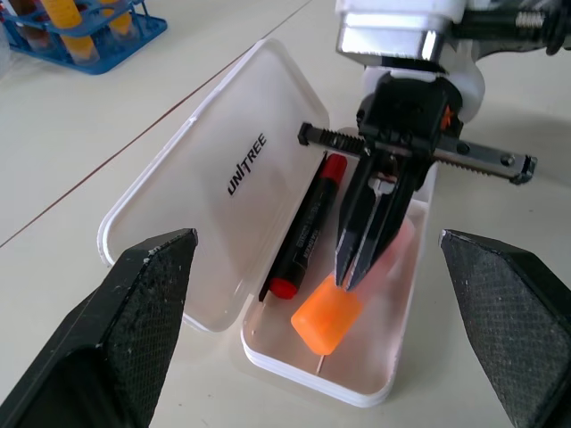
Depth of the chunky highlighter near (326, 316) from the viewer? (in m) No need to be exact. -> 0.17 m
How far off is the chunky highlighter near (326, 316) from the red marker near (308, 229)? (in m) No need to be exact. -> 0.07 m
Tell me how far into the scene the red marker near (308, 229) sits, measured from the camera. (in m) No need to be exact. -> 0.23 m
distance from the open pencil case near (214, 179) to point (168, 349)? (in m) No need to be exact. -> 0.13 m
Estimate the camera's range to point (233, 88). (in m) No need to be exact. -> 0.22 m
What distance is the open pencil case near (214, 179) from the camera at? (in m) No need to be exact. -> 0.20 m
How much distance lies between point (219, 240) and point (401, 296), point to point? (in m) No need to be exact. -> 0.11 m
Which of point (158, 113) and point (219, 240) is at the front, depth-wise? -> point (219, 240)
